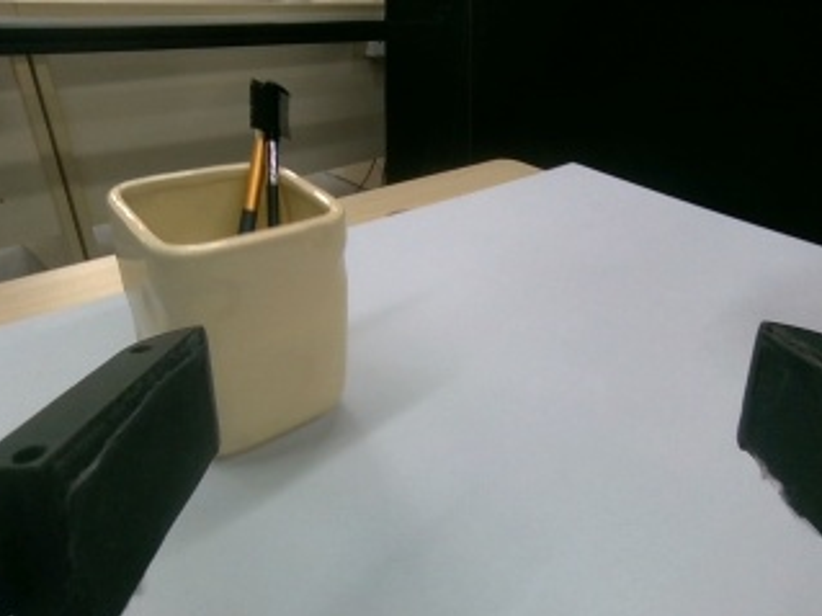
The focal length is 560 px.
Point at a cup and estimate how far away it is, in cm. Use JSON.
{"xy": [253, 284], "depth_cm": 21.5}
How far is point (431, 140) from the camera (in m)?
1.489
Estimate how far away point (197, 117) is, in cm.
141.9
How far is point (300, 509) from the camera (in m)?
0.238
